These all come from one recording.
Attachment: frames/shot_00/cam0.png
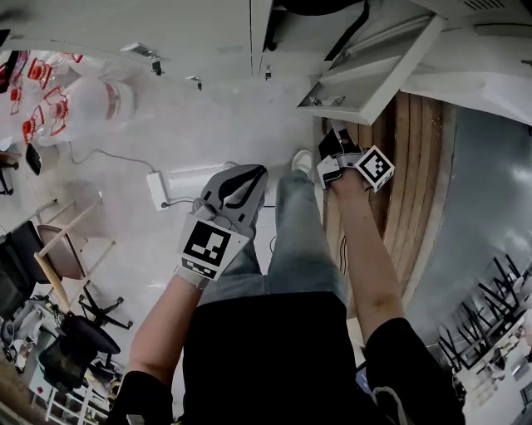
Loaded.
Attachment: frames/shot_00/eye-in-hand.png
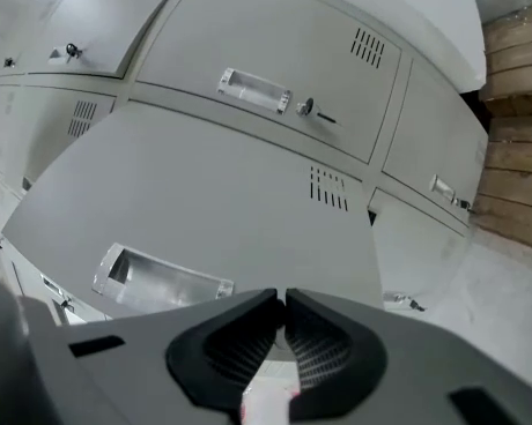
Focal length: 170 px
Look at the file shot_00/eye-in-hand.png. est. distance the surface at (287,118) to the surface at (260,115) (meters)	0.041
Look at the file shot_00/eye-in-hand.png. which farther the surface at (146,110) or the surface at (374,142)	surface at (374,142)
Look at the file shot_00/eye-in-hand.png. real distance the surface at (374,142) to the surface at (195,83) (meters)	0.308
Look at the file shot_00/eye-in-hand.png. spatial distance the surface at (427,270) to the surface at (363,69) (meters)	0.508
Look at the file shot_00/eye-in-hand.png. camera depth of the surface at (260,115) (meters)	0.241
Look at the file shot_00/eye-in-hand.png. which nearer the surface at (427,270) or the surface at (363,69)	surface at (363,69)
